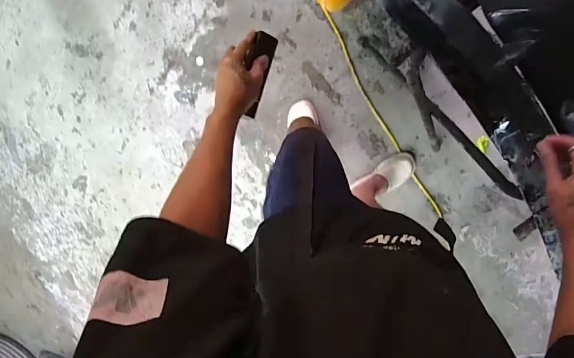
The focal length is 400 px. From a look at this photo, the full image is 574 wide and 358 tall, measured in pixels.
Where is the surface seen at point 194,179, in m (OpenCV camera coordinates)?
(-0.111, 0.001, 0.465)

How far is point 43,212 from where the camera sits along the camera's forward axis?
66.45 inches

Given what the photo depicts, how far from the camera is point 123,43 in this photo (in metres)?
1.37

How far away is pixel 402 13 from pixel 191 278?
480 millimetres

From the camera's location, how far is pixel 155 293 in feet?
1.01

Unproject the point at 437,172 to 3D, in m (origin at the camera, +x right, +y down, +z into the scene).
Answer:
(0.550, -0.024, 1.371)

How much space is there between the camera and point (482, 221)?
1.39m

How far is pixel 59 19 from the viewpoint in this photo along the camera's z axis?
1.37 m

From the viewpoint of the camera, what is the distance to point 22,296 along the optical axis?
6.450ft

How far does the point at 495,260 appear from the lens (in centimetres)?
143.7

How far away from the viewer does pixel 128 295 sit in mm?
298

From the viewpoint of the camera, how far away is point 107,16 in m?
1.34

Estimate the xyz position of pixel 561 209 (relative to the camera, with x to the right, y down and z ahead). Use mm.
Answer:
(323, 36, 383)
